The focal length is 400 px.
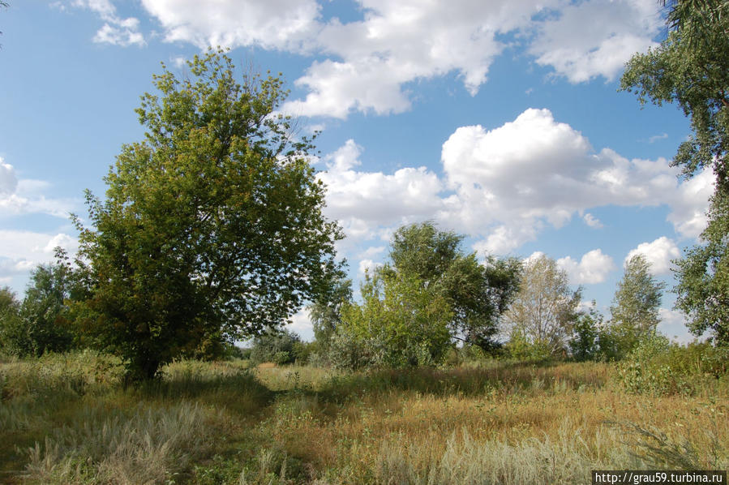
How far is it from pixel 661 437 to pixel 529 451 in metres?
1.71

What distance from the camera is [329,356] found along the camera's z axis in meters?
18.1

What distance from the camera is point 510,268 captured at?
110ft

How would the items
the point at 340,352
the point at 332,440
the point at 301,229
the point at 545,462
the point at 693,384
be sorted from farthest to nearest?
the point at 340,352 > the point at 301,229 > the point at 693,384 > the point at 332,440 > the point at 545,462

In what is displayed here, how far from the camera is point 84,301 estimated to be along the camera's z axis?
11289mm

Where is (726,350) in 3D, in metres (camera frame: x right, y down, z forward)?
(10.96, 3.28, 12.27)

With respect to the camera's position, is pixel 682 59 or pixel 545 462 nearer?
pixel 545 462

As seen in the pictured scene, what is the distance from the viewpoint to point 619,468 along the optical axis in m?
4.80

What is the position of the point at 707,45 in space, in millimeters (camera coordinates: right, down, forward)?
(11607, -6681, 13695)

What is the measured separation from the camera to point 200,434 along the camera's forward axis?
6.80 metres

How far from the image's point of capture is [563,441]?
5.50m

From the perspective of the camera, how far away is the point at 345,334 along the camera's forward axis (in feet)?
60.0

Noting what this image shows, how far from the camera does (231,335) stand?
1400cm

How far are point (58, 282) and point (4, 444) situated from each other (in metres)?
35.2

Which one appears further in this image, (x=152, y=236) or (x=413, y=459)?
(x=152, y=236)

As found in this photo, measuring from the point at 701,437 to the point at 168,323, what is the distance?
11.9 metres

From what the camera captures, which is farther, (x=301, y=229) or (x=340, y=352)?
(x=340, y=352)

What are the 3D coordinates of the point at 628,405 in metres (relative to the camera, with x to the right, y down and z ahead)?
(5.38, 3.31, 8.23)

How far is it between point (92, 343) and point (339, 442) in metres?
8.76

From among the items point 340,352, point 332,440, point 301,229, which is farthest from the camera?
point 340,352

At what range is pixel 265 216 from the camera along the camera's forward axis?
1262cm

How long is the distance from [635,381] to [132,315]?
13.3m

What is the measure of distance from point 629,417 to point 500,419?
228 cm
